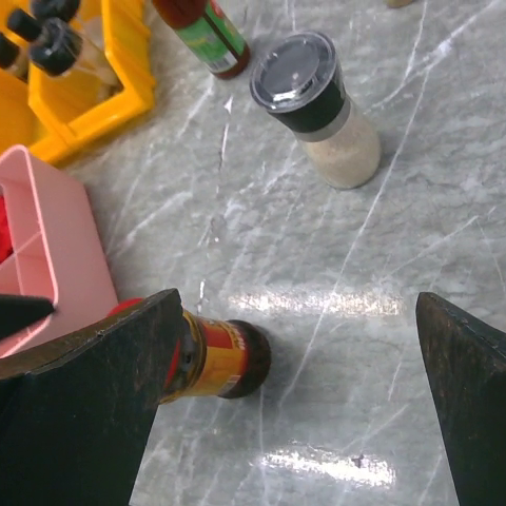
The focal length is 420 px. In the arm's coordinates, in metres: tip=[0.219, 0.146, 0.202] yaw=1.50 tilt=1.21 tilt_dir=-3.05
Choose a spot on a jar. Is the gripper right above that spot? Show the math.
Jar: pixel (296, 79)
Spot straight below the gripper: (408, 342)
Error right in the picture ~ -0.034 m
Error up in the picture ~ 0.156 m
Picture right, in the arm's axes = (cos(yaw), sin(yaw)) = (cos(1.50), sin(1.50)) = (0.071, 0.997)
Picture up, in the arm's axes = (-sin(yaw), cos(yaw)) = (-0.997, 0.071)
Move = error right * picture right + error up * picture up = -0.034 * (0.071, 0.997) + 0.156 * (-0.997, 0.071) = (-0.158, -0.023) m
Goal = tip + move = (0.219, 0.146) + (-0.158, -0.023) = (0.061, 0.123) m
Distance to move = sqrt((-0.158)**2 + (-0.023)**2) = 0.160 m
Lined up (within 0.02 m)? 0.160 >= 0.02, so no
